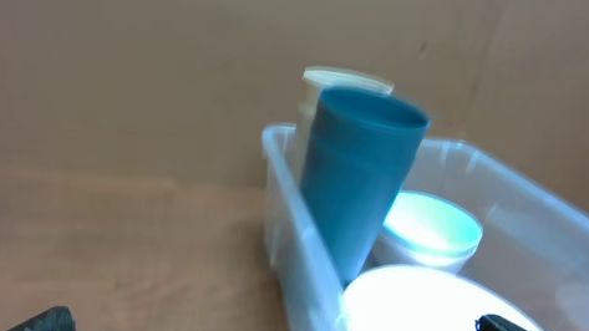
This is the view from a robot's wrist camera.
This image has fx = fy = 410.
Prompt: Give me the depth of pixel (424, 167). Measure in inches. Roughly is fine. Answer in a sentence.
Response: The camera is 21 inches from pixel (424, 167).

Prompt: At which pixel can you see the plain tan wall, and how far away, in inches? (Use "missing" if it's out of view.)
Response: (127, 61), 21 inches

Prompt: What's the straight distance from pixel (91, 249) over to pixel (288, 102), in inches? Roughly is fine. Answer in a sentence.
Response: It's about 13 inches.

